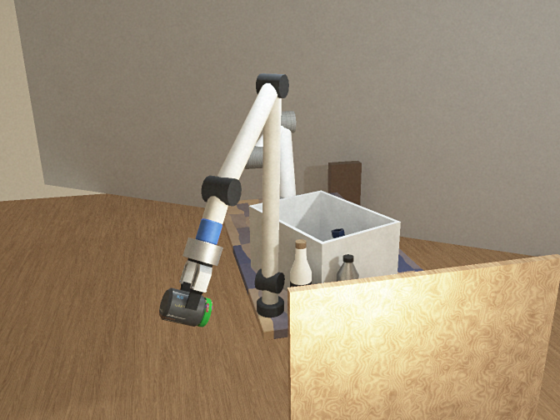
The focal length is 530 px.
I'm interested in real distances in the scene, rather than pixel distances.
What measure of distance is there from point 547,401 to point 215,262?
7.119ft

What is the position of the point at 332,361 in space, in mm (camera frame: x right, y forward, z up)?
(107, 1080, -310)

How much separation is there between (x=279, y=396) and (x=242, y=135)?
177.0cm

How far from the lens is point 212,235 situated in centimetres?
113.5

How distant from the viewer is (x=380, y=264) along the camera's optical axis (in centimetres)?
159.3

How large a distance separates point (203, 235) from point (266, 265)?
374mm

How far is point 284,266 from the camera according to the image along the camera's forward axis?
1634 mm

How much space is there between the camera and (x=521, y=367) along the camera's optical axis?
1207 millimetres

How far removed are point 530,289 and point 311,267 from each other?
1.938ft

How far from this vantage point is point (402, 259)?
6.093 feet

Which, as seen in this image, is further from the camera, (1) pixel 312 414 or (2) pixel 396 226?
(2) pixel 396 226

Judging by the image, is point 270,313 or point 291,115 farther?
point 291,115

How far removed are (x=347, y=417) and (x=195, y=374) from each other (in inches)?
71.49

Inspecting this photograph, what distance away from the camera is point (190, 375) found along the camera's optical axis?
9.178 feet

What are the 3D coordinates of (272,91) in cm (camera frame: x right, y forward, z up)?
(-1.8, 132.4, 29.7)

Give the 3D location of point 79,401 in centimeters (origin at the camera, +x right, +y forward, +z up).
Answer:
(-97.7, 263.0, -93.4)

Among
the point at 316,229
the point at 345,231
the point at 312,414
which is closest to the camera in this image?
the point at 312,414

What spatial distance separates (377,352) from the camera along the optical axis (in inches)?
43.25

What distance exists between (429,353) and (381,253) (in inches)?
19.11

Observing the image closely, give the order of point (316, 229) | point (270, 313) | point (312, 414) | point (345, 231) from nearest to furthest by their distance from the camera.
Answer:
point (312, 414)
point (270, 313)
point (345, 231)
point (316, 229)

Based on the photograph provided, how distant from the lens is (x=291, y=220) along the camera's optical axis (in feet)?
6.093

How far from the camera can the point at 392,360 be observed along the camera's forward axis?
3.656 ft

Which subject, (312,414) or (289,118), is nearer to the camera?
(312,414)
